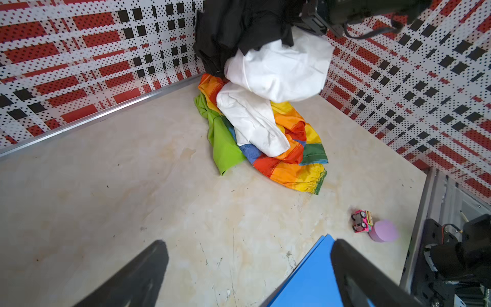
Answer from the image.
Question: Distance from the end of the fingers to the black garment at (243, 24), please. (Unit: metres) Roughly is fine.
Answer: About 0.35 m from the black garment at (243, 24).

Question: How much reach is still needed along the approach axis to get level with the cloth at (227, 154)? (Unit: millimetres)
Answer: Roughly 297 mm ahead of the tips.

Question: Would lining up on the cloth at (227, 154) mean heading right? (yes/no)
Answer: no

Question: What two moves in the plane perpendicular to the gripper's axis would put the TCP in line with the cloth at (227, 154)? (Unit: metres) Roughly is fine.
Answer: Shift 0.04 m left and 0.10 m down.

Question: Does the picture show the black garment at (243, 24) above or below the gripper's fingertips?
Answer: In the picture, the black garment at (243, 24) is above the gripper's fingertips.

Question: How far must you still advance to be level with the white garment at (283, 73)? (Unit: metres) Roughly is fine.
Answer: Around 0.29 m to go.

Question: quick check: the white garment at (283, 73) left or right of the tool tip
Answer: Right.

